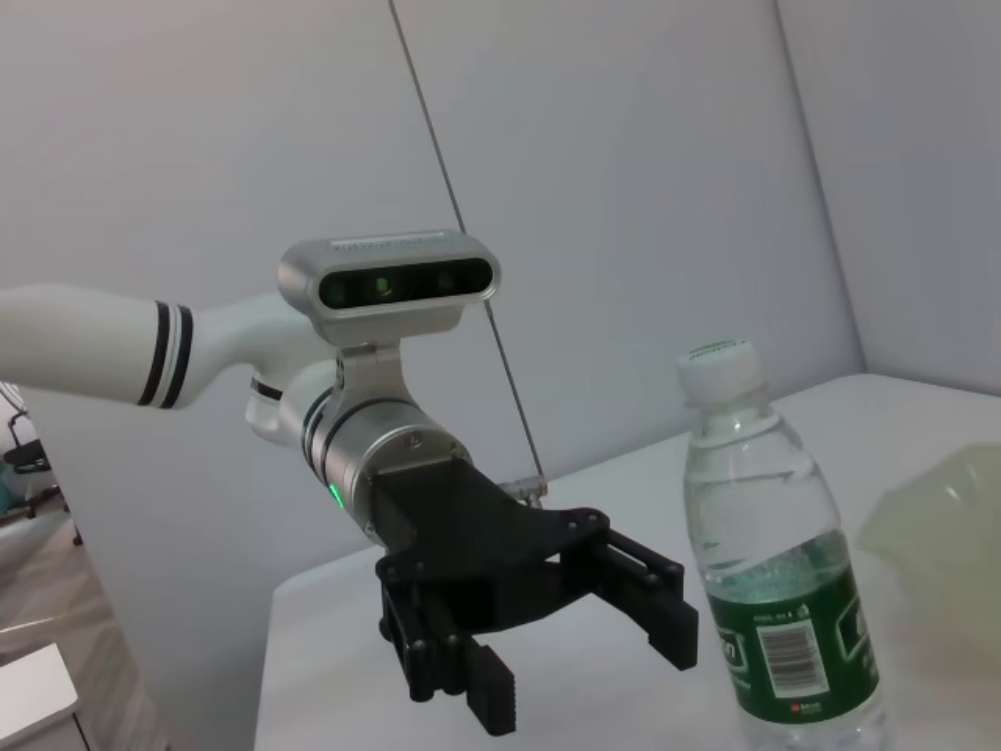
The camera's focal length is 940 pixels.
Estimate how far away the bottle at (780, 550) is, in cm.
36.8
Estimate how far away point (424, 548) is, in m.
0.33
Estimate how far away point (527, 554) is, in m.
0.32
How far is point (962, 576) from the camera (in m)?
0.47
